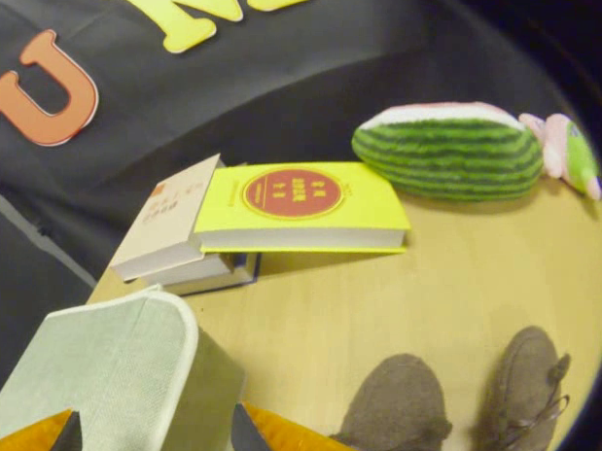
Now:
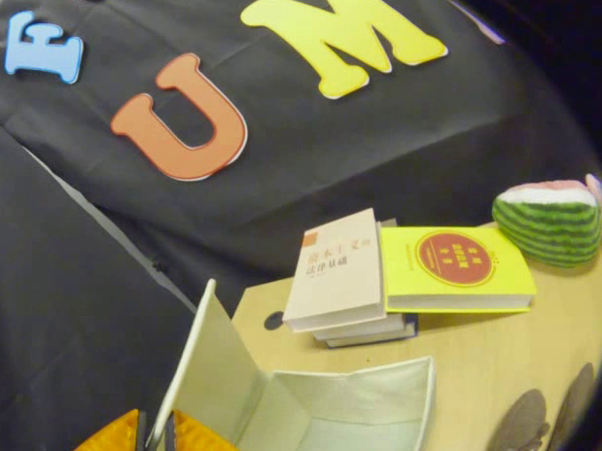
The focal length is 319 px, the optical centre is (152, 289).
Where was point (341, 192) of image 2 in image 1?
[196, 143]
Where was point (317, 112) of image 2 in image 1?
[164, 67]
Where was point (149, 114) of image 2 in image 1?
[15, 88]
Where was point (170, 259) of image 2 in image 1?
[52, 222]
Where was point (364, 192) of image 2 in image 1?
[219, 142]
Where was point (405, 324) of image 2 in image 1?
[231, 266]
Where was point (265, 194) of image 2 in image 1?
[120, 152]
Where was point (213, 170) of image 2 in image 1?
[72, 133]
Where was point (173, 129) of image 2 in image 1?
[35, 100]
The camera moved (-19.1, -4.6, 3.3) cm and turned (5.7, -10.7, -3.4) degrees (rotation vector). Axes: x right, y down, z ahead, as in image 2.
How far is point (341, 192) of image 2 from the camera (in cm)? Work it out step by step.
Match in image 1: (196, 143)
Lens distortion: too large to triangulate
Estimated depth ≈ 57.8 cm
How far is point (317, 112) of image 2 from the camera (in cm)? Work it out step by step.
Match in image 1: (164, 67)
Lens distortion: too large to triangulate
Estimated depth ≈ 48.3 cm
